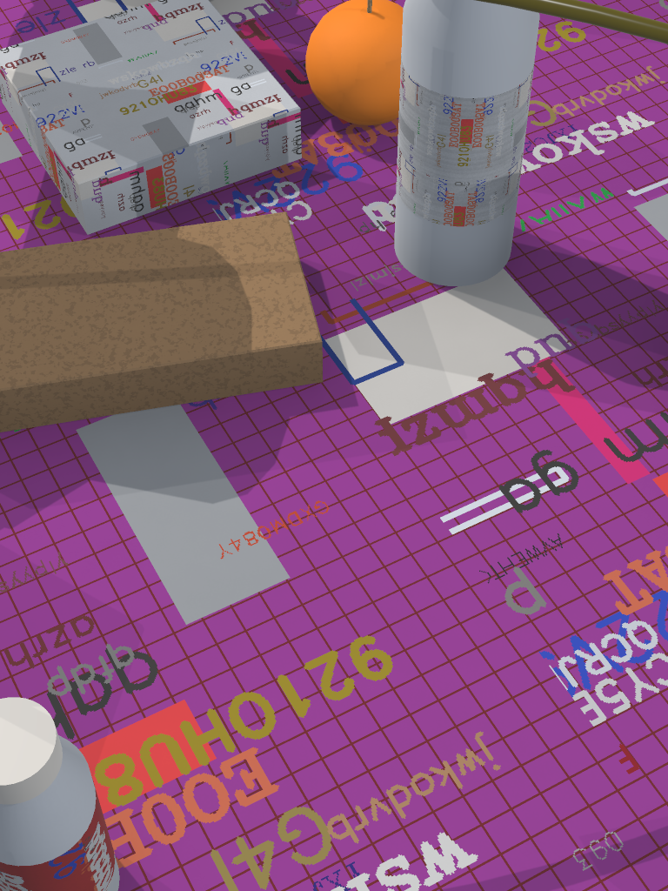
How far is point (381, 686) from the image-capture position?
22.89 inches

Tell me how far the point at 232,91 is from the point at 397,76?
0.087m

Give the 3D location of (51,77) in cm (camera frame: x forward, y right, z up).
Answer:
(77.6, -15.1, 19.7)

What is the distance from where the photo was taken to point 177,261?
2.280 feet

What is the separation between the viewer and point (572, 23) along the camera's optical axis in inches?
34.02

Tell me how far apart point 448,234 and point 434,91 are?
0.267ft

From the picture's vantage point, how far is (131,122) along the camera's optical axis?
75.2cm

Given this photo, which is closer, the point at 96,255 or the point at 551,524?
the point at 551,524

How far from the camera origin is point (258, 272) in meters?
0.690

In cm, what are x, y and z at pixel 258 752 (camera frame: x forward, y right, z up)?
(56.3, -2.9, -11.9)

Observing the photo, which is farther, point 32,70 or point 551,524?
point 32,70

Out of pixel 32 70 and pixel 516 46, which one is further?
pixel 32 70

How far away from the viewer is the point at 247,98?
764 mm

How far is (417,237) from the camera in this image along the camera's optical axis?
709mm

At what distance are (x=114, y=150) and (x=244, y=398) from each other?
0.517 ft

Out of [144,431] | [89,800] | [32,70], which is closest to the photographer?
[89,800]

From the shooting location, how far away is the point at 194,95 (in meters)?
0.766

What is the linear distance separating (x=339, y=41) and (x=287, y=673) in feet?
1.151

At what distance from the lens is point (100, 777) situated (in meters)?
0.557

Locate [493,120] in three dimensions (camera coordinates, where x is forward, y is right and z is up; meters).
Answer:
(0.647, 0.071, 0.145)

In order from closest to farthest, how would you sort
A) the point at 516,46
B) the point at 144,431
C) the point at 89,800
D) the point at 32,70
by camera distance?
1. the point at 89,800
2. the point at 516,46
3. the point at 144,431
4. the point at 32,70

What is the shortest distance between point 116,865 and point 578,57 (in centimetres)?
54.1

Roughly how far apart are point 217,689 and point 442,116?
0.270 m
